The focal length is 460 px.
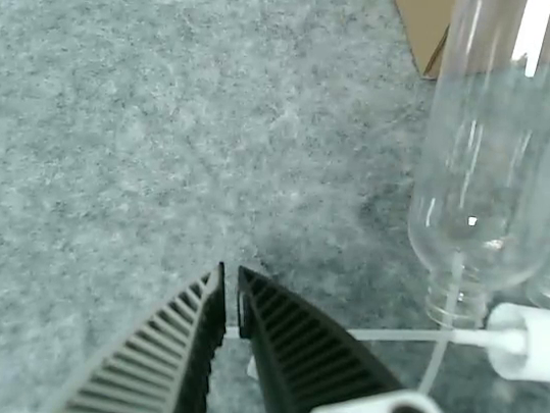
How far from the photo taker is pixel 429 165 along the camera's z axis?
15.6cm

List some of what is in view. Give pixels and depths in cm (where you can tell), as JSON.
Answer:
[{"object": "thin white tube", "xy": [403, 336], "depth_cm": 14.3}, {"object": "clear bottle", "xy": [485, 163]}]

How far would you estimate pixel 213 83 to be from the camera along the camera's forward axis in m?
0.17

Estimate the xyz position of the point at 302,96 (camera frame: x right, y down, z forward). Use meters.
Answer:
(0.010, -0.039, 0.165)

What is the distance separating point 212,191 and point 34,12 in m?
0.10

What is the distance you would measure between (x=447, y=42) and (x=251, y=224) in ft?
0.29

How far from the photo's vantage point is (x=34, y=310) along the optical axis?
15.0cm

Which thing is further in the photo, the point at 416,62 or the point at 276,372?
the point at 416,62

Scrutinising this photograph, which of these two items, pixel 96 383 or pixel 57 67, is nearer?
pixel 96 383

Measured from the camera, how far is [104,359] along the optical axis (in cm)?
9.1

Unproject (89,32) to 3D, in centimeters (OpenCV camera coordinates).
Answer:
(-7.0, -6.6, 17.6)

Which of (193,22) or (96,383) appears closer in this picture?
(96,383)

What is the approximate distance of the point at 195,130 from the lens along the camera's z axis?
6.44 inches

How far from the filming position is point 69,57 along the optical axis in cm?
17.3

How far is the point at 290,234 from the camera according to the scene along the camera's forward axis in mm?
152

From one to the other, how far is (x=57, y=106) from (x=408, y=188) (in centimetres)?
12.8

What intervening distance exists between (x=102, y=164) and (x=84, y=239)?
0.087 feet

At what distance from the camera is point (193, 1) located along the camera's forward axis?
17.7 centimetres
